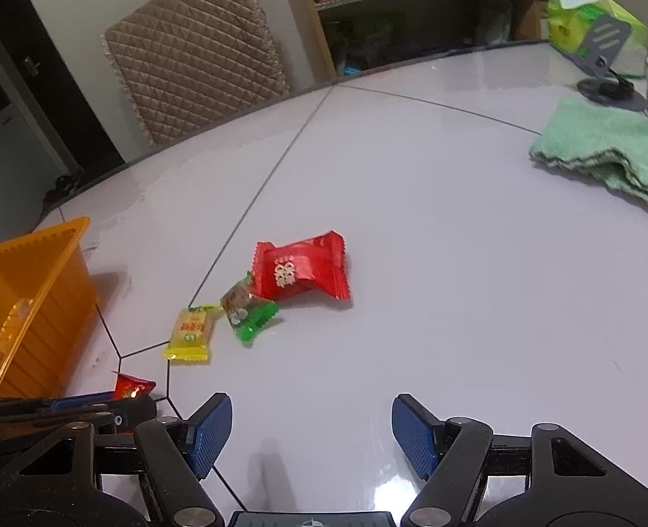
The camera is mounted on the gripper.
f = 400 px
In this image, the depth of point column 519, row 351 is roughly 19.1 cm.
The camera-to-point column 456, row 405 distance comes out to 18.2 cm.
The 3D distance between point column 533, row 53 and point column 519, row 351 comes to 48.3 cm.
